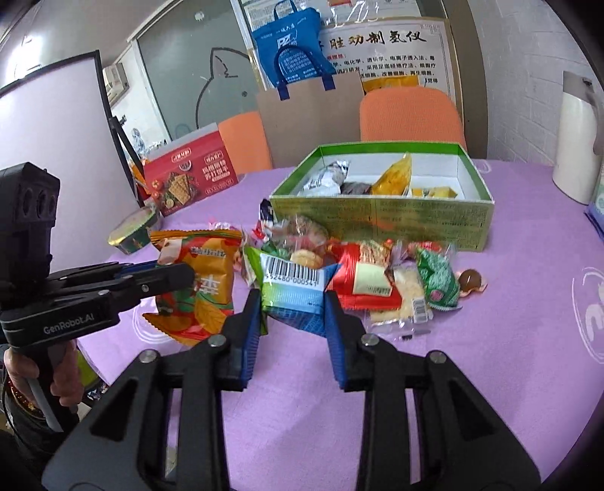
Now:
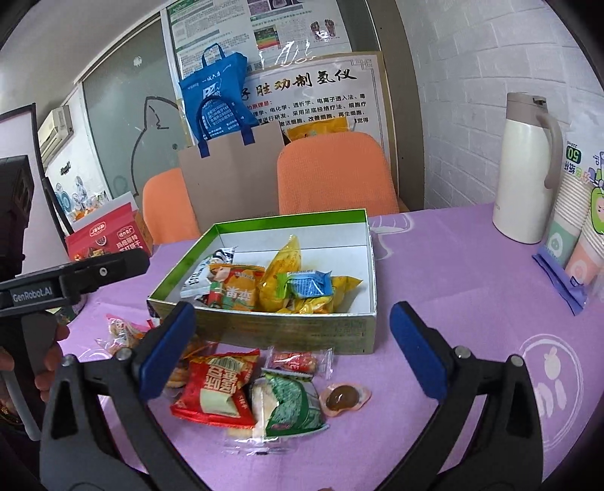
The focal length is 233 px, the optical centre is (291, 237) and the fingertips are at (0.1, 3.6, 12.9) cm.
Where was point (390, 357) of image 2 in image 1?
[496, 256]
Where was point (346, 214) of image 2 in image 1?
[442, 146]
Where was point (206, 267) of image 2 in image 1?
[328, 173]
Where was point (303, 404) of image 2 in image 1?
[451, 272]
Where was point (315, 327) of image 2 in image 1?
[448, 213]
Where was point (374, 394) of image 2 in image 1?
[490, 282]
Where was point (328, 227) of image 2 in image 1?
[426, 156]
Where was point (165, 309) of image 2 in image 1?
[288, 206]
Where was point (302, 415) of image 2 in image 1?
[452, 284]
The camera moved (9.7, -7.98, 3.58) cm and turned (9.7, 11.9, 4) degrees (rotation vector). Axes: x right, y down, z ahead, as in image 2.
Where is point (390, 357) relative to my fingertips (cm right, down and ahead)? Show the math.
Match in image 1: (496, 256)
Lens distortion: too large to triangulate
Depth ≈ 20.0 cm
Right of the camera ≈ 10.2 cm
Down from the camera ≈ 12.3 cm
From the fingertips = (right, down, depth) - fingertips = (10.2, 12.3, 20.0) - (0.1, 3.6, 12.9) = (10.1, 8.7, 7.1) cm
Would closing now pinch that exact spot? no
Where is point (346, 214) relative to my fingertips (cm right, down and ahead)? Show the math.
Match in image 1: (442, 146)
Lens distortion: too large to triangulate
Depth ≈ 35.5 cm
Right of the camera ≈ 8.5 cm
Down from the camera ≈ -3.7 cm
From the fingertips = (right, down, depth) - fingertips = (8.5, -3.7, 35.5) - (0.1, 3.6, 12.9) = (8.4, -7.3, 22.6) cm
Would closing now pinch that exact spot? no
